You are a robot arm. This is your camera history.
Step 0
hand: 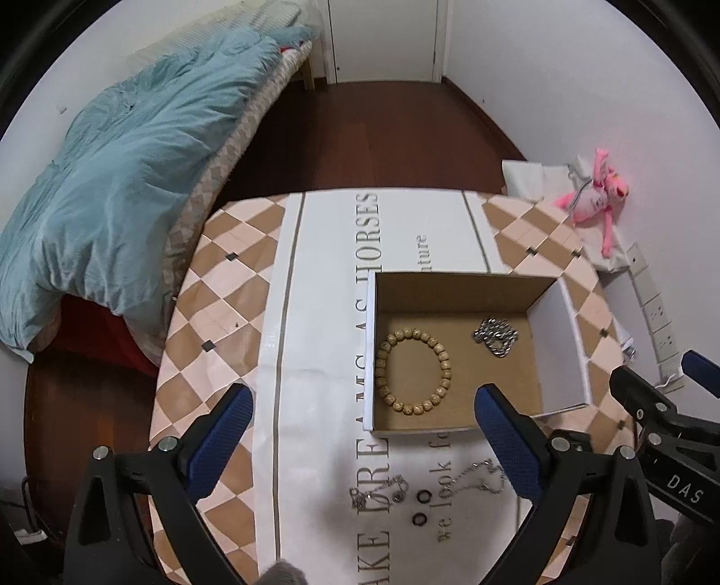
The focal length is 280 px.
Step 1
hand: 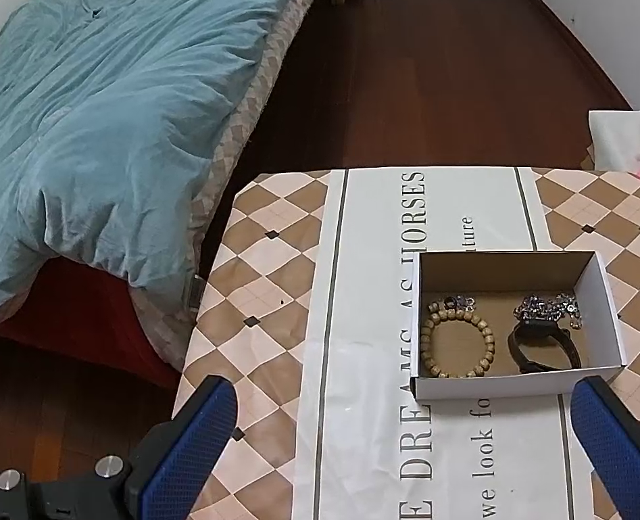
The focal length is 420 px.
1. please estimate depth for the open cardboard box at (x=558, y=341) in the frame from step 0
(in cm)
20.6 centimeters
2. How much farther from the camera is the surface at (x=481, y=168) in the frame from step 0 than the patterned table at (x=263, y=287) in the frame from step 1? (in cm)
61.4 centimeters
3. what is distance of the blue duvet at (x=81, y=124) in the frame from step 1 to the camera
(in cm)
46.4 centimeters
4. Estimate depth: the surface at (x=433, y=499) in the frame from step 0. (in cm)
19.2 centimeters
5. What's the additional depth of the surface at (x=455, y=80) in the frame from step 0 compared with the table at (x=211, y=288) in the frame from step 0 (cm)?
119.0 centimeters
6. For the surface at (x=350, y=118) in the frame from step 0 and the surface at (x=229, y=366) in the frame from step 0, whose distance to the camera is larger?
the surface at (x=350, y=118) in the frame from step 0
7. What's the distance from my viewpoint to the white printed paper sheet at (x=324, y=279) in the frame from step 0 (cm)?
29.7 centimeters
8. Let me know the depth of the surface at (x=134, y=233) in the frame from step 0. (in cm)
25.2 centimeters
